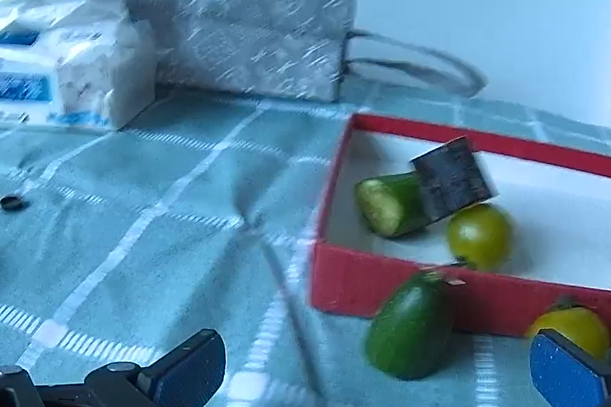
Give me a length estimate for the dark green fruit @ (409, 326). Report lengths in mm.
approx. 46 mm
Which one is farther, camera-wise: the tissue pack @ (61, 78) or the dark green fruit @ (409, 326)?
the tissue pack
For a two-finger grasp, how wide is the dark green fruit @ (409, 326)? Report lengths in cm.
approx. 3 cm
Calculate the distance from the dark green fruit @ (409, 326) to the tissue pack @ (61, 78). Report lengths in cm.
approx. 32 cm
